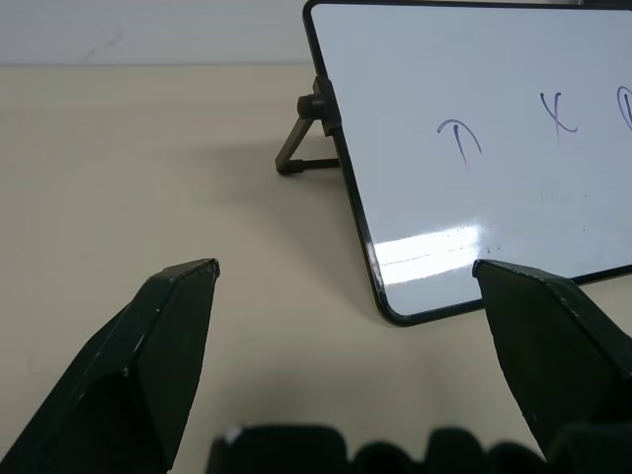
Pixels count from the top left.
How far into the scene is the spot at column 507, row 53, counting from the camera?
9.9 in

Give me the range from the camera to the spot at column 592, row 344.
2.5 in

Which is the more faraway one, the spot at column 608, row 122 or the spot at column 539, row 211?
the spot at column 608, row 122

